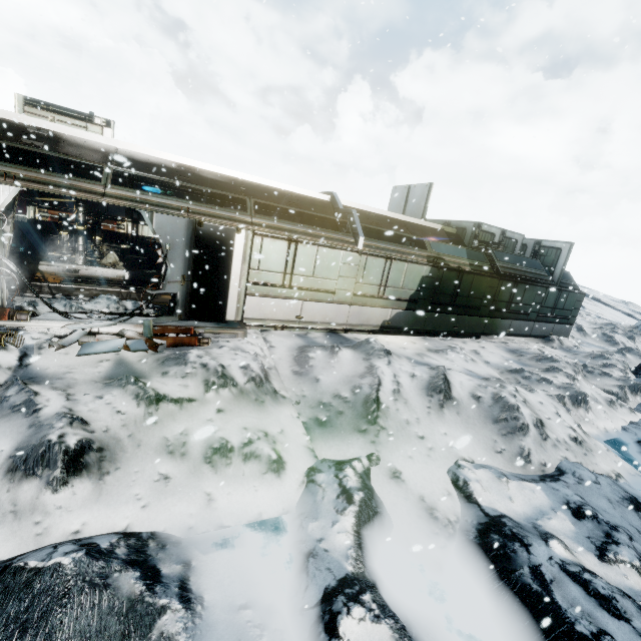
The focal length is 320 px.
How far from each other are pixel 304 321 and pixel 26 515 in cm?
767

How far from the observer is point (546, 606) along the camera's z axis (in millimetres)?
3984

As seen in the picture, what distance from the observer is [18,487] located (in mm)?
3979

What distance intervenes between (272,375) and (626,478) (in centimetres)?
870

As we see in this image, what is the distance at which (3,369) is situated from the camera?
5.64 metres

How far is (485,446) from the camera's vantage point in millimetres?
7215

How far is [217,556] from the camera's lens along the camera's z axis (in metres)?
4.08

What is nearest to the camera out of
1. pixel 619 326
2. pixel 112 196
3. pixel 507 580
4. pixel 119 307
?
pixel 507 580

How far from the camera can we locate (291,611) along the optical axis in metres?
3.74

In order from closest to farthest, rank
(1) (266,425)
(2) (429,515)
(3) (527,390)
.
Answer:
(2) (429,515)
(1) (266,425)
(3) (527,390)

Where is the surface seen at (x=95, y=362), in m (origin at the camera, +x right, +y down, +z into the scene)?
(-4.56, 0.84, 6.50)

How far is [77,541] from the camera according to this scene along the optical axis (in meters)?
3.50

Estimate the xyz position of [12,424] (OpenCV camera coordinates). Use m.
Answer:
(-4.34, 1.46, 4.52)

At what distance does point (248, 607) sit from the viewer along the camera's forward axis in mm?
3627

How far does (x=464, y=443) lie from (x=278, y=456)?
14.0ft

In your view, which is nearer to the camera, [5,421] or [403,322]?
[5,421]

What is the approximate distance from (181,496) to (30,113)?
13.3 m

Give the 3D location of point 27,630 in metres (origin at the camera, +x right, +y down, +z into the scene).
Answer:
(-2.58, 2.73, 2.82)

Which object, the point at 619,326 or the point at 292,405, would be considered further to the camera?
the point at 619,326

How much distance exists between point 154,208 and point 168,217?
908 mm

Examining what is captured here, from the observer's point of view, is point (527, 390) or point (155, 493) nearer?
point (155, 493)

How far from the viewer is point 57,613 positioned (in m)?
2.90

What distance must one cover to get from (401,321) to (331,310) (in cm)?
310
